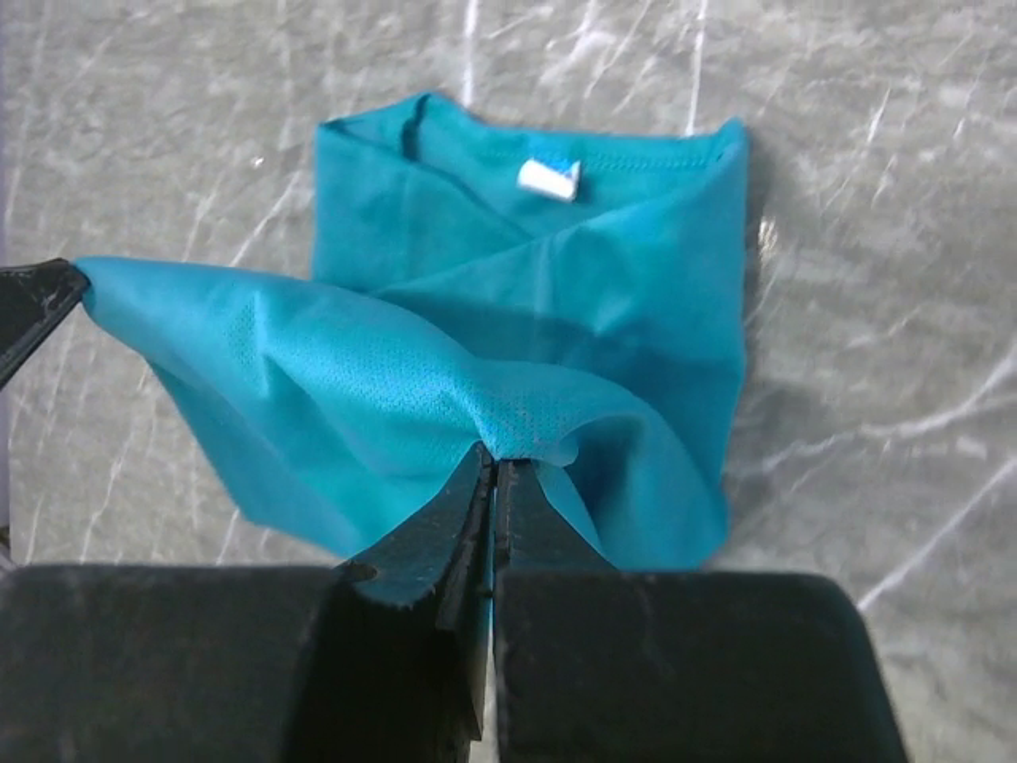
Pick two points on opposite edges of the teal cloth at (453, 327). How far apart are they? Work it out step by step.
Physical size ~ 25.3 cm
Opposite edges: (89, 311), (743, 340)
Apparent size = sqrt((743 - 89)**2 + (340 - 311)**2) = 655 px
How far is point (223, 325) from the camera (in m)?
0.194
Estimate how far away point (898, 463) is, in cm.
22.2
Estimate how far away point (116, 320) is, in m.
0.233
